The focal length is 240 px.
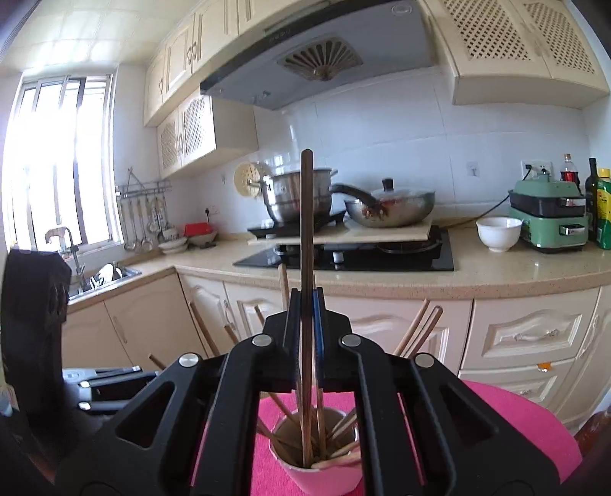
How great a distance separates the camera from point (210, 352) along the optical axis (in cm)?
111.7

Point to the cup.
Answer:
(325,473)

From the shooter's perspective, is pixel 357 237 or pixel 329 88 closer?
pixel 357 237

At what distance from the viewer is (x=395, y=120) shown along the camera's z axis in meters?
0.887

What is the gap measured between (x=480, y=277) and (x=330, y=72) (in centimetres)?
89.1

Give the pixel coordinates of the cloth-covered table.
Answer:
(527, 427)

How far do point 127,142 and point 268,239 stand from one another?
1.354 meters

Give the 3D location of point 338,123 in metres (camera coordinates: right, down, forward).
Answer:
(0.149, -0.537, 1.026)

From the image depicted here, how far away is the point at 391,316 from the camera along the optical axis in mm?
507

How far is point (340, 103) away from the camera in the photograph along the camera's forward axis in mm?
992

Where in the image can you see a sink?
[103, 275]

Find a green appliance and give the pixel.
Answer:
(550, 214)

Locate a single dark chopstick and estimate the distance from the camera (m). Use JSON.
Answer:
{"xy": [306, 214], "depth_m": 0.129}

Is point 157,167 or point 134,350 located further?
point 157,167

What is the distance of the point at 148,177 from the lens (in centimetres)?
136.1

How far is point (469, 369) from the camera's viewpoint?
41.5 centimetres

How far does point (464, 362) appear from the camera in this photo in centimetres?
42.3

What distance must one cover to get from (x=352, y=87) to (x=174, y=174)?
1.246m

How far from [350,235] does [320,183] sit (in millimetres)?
257

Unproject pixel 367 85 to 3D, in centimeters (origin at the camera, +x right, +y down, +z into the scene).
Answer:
(27.8, -69.4, 90.0)

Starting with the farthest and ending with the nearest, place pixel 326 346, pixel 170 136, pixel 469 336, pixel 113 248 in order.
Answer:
pixel 170 136, pixel 113 248, pixel 469 336, pixel 326 346

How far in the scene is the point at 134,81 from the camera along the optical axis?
44.68 inches
